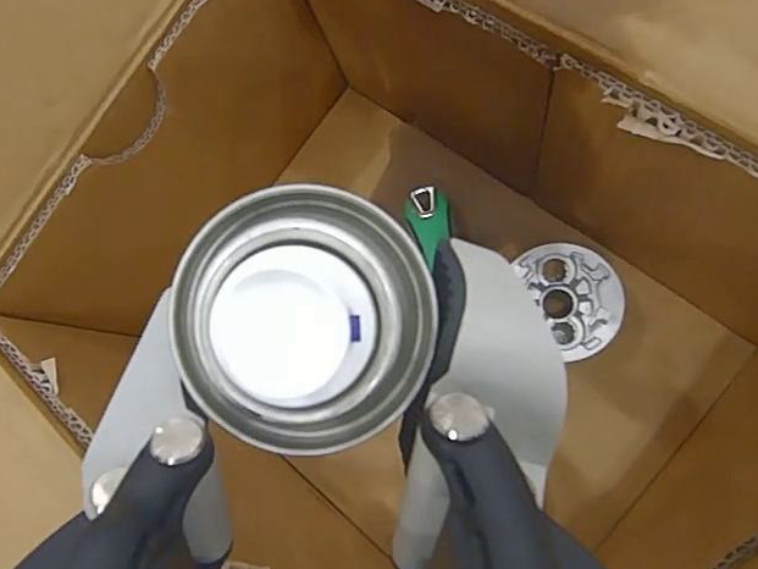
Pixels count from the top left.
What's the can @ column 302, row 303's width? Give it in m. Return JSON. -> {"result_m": 0.044}
